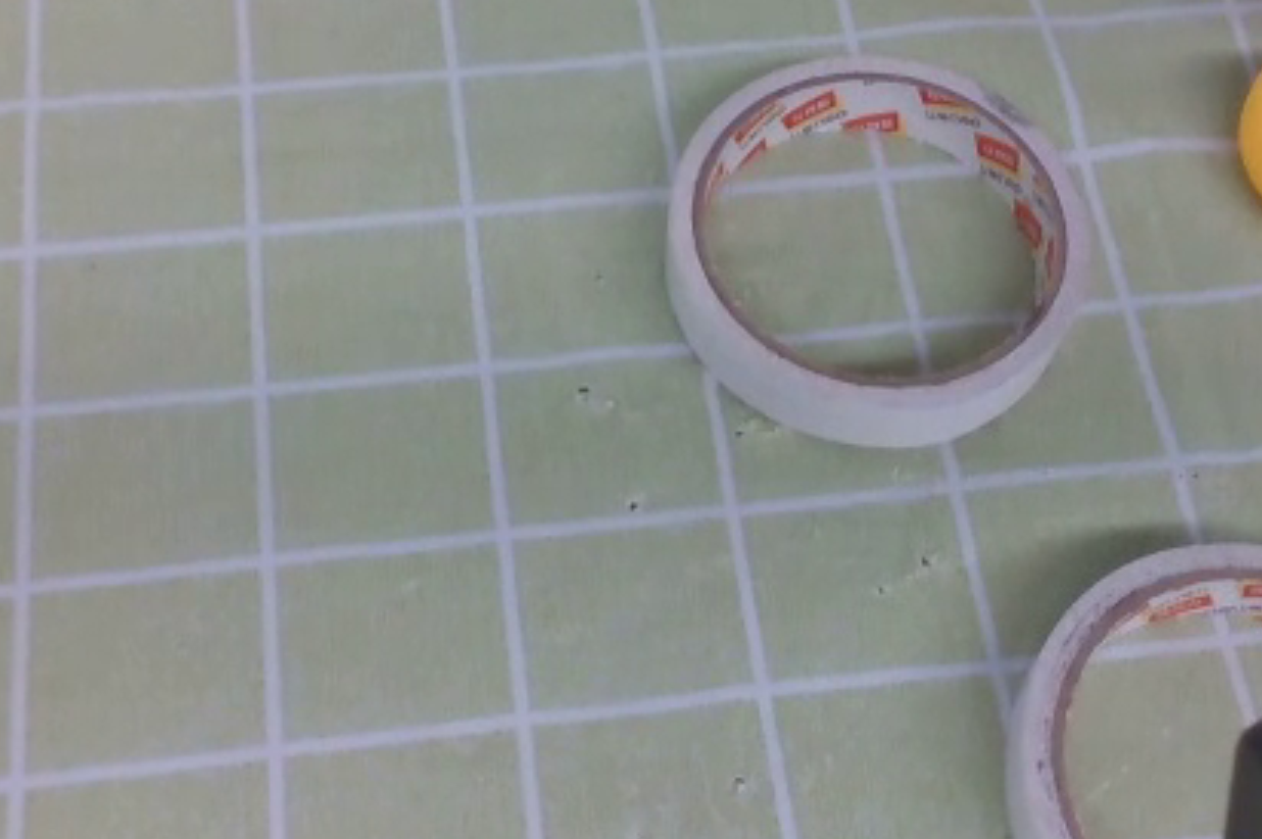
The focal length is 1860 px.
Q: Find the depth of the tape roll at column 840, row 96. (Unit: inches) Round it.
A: 19
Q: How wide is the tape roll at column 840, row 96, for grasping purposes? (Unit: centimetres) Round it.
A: 10
